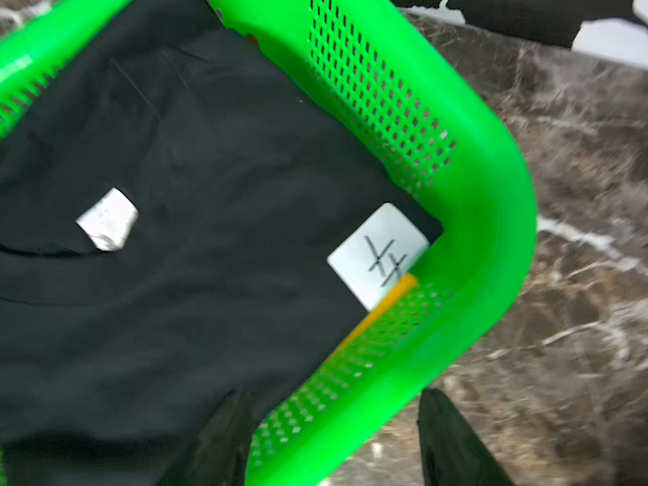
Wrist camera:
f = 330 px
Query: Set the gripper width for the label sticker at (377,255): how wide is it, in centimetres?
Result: 3.4 centimetres
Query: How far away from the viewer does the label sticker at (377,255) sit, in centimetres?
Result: 17.5 centimetres
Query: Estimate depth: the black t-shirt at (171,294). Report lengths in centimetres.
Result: 18.6 centimetres
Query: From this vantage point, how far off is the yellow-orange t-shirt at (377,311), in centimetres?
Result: 17.8 centimetres
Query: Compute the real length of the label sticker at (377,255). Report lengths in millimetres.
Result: 48 millimetres
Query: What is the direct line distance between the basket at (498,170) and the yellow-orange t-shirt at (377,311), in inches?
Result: 3.6 inches
